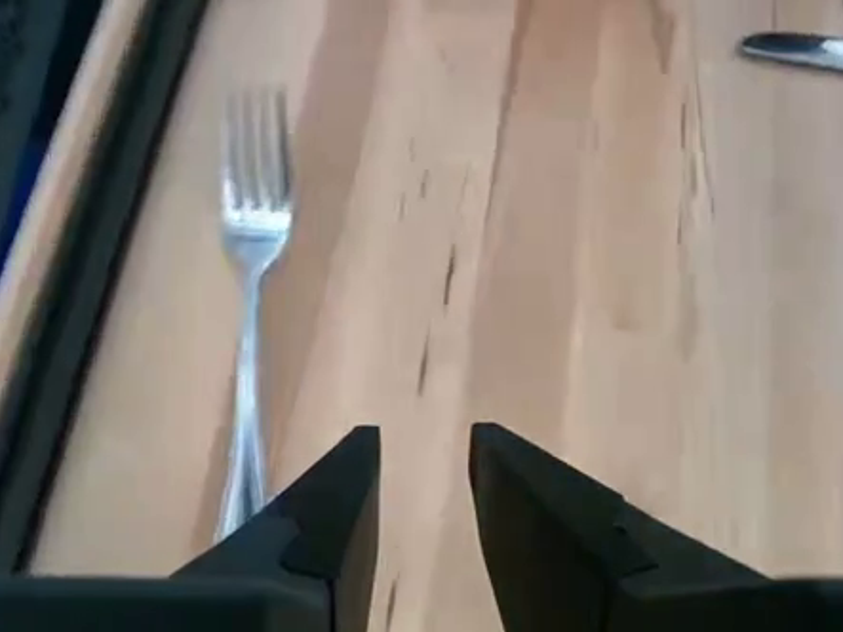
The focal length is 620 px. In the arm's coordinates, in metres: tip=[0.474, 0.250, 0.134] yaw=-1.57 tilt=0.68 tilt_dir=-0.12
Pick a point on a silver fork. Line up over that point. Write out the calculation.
Silver fork: at (257, 191)
Going straight down, the gripper lands at: (371, 509)
Gap right in the image ~ -0.048 m
Gap up in the image ~ 0.128 m
Image right, in the arm's axes = (cos(yaw), sin(yaw)) = (cos(-1.57), sin(-1.57)) = (0.001, -1.000)
Image up, in the arm's axes = (-sin(yaw), cos(yaw)) = (1.000, 0.001)
Move = gap right * image right + gap up * image up = -0.048 * (0.001, -1.000) + 0.128 * (1.000, 0.001) = (0.128, 0.048) m
Goal = tip + move = (0.474, 0.250) + (0.128, 0.048) = (0.602, 0.298) m
Length of the move = sqrt(0.128**2 + 0.048**2) = 0.137 m
Lined up already (within 0.02 m)? 0.137 >= 0.02, so no
